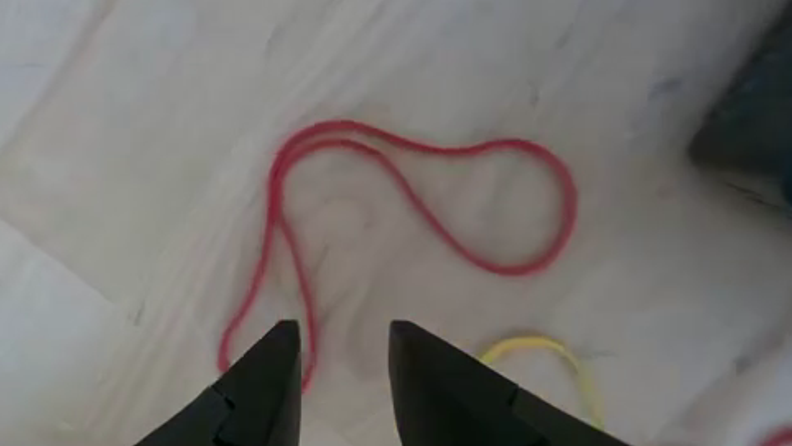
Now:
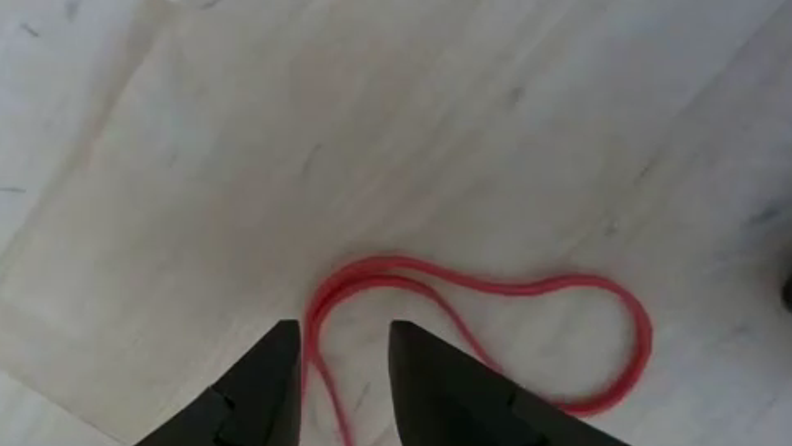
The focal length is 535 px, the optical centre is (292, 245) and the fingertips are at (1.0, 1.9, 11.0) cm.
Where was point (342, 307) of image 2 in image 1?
[301, 167]
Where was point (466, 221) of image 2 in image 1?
[407, 88]
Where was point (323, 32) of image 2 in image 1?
out of view
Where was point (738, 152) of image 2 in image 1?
[638, 25]
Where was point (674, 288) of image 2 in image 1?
[594, 153]
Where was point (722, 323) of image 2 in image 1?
[641, 188]
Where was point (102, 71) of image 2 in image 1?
out of view
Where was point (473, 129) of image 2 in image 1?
[409, 11]
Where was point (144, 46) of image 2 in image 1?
out of view
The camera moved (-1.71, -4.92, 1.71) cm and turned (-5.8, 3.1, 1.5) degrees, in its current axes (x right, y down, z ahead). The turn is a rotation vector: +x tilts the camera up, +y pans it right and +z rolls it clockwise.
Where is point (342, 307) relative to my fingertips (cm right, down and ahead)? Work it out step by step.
Same point in image 1: (301, 167)
Lens distortion: small
Without the rotation = (301, 167) rotated by (5.8, -3.1, -1.5) degrees = (269, 111)
Shift in y = 111 - 307 = -196 px
Pixels from centre = 111 - 245 = -134 px
Depth = (focal length × move down - pixels from centre × move ahead) / shift = (535 × (-4.92) - (-134) × 1.71) / (-196) = (-2632.2 - (-229.14)) / (-196) = -2403.06 / (-196) = 12.3 cm
Right of the camera = (x - centre x) × depth / focal length = (342 - 292) × 12.3 / 535 = 1.1 cm
Down from the camera = (y - centre y) × depth / focal length = (307 - 245) × 12.3 / 535 = 1.4 cm
From the fingertips = (right, down, depth) - fingertips = (1.1, 1.4, 12.3) - (1.0, 1.9, 11.0) = (0.1, -0.5, 1.3) cm
If I closed now, would that point be between the fingertips? maybe
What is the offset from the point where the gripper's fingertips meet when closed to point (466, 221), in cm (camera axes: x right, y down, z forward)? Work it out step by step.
Same point in image 1: (407, 88)
Lens distortion: small
Without the rotation = (407, 88) rotated by (5.8, -3.1, -1.5) degrees = (376, 26)
Shift in y = 26 - 221 = -195 px
Pixels from centre = 26 - 245 = -219 px
Depth = (focal length × move down - pixels from centre × move ahead) / shift = (535 × (-4.92) - (-219) × 1.71) / (-195) = (-2632.2 - (-374.49)) / (-195) = -2257.71 / (-195) = 11.6 cm
Right of the camera = (x - centre x) × depth / focal length = (466 - 292) × 11.6 / 535 = 3.8 cm
Down from the camera = (y - centre y) × depth / focal length = (221 - 245) × 11.6 / 535 = -0.5 cm
From the fingertips = (right, down, depth) - fingertips = (3.8, -0.5, 11.6) - (1.0, 1.9, 11.0) = (2.8, -2.4, 0.6) cm
If I closed now, would that point be between the fingertips? no
